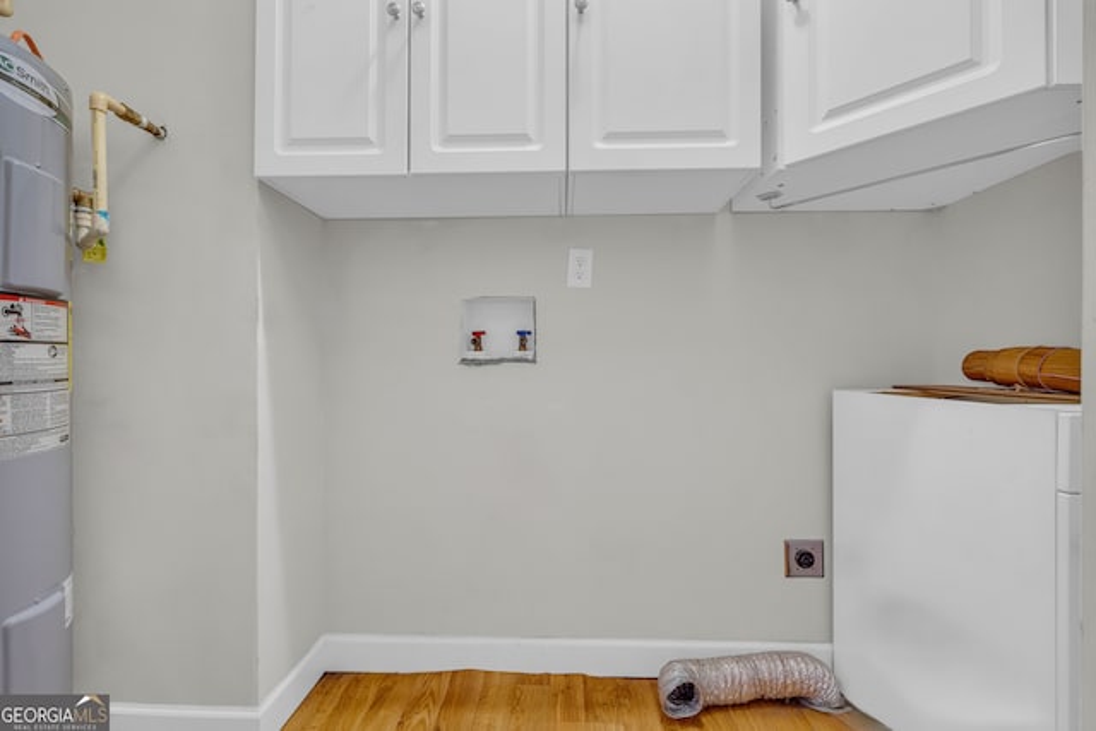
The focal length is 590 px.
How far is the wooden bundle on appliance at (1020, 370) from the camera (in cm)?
118.3
